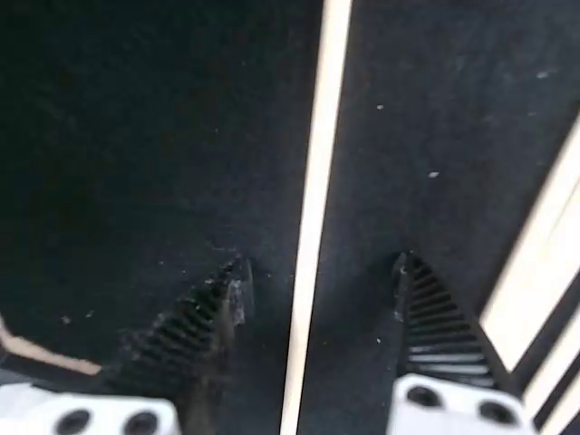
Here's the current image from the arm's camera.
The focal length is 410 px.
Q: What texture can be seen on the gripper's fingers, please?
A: Rows of parallel ridges.
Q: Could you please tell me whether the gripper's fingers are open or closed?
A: They are open.
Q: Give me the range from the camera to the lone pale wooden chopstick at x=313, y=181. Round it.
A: 0.12 m.
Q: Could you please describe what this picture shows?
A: A gripper is positioned over a dark surface with a pale, thin stick between its two black fingers and more pale sticks off to the right.
